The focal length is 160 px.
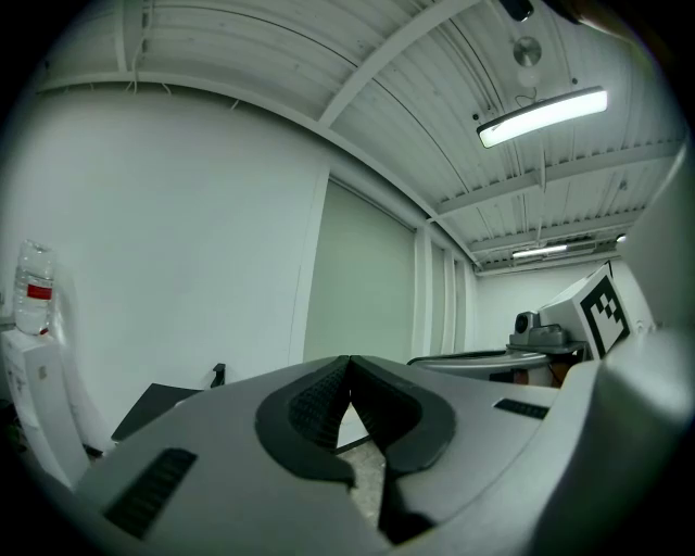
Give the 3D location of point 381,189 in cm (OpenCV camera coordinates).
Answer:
(40.4, -104.2, 177.8)

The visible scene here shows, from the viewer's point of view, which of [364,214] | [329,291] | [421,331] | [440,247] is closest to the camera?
[329,291]

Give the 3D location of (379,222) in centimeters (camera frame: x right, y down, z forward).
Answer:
(40.2, -69.9, 197.6)

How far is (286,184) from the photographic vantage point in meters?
1.087

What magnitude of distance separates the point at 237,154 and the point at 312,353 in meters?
1.625

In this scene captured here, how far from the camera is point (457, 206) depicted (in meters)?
2.027

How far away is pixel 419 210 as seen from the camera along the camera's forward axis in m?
2.306

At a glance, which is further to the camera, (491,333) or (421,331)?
(491,333)

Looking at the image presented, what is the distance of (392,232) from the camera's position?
2.118m

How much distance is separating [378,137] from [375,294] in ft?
5.486

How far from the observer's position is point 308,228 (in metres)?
1.160

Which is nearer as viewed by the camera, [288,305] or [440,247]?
[288,305]

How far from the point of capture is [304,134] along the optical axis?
122.8cm

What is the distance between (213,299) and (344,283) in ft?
3.500

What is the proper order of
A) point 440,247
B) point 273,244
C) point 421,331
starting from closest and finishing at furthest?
point 273,244 < point 421,331 < point 440,247

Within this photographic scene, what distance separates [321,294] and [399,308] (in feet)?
3.601

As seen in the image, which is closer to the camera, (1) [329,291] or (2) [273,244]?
(2) [273,244]

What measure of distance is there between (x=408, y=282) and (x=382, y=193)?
1.227 meters

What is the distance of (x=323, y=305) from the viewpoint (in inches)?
54.19

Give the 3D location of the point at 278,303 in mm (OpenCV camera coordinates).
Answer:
(-429, 162, 971)

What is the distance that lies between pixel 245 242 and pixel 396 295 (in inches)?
67.68

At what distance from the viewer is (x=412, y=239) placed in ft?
7.912

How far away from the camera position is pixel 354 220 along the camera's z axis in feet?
5.645
